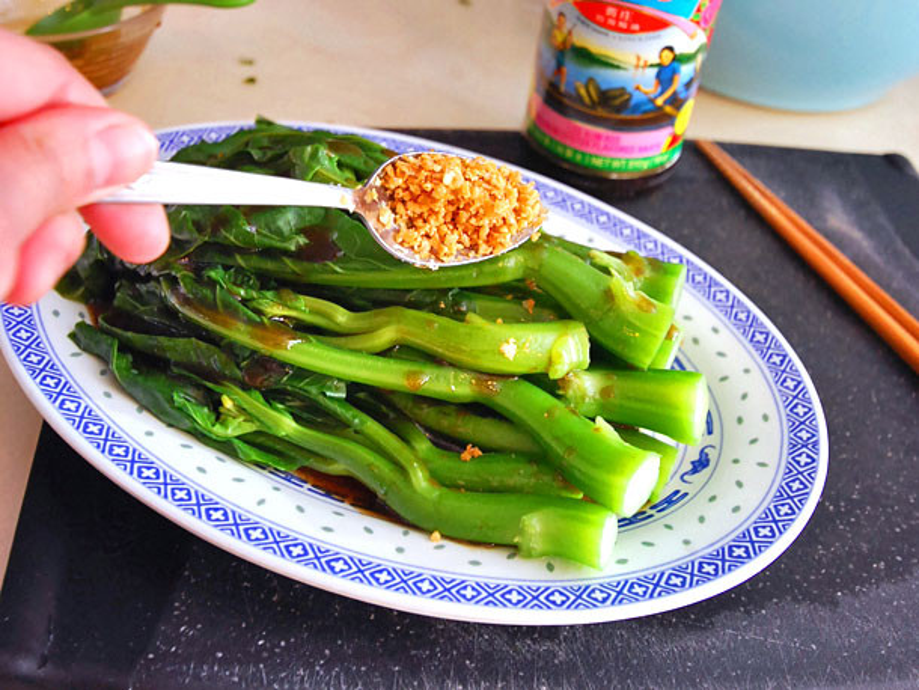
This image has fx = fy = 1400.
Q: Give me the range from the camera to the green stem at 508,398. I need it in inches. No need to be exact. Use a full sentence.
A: Looking through the camera, the green stem at 508,398 is about 15 inches away.
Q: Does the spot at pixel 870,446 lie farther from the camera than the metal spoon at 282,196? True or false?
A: true
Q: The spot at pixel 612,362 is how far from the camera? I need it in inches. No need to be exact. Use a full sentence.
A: In this image, the depth of the spot at pixel 612,362 is roughly 16 inches.
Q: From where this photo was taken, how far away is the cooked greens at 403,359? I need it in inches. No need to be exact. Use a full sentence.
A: The estimated depth of the cooked greens at 403,359 from the camera is 16 inches.
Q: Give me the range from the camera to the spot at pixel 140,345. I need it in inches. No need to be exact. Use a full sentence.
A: Measured from the camera, the spot at pixel 140,345 is 16 inches away.
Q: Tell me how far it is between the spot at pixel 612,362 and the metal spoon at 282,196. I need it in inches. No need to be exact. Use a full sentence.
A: The distance from the spot at pixel 612,362 to the metal spoon at 282,196 is 4 inches.
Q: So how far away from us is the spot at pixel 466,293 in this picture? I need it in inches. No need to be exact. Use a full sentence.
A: From where the picture was taken, the spot at pixel 466,293 is about 16 inches away.
